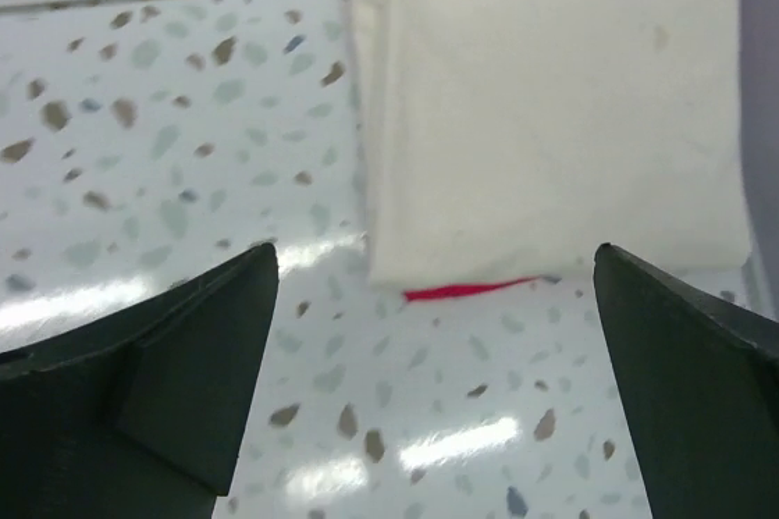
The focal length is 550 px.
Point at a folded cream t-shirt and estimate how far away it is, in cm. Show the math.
Pixel: (554, 89)
Edge pixels: (359, 101), (739, 84)
Span in the image = sqrt((739 - 359)**2 + (101 - 84)**2) = 380 px
Physical span ~ 25.6 cm
Distance from the camera = focal length * physical span / span in the image = 550 * 25.6 / 380 = 37.1 cm
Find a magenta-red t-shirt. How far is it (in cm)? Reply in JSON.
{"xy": [458, 291], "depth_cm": 36.4}
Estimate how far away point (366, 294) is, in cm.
36.3
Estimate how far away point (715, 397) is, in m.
0.085
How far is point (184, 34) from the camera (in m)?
0.364
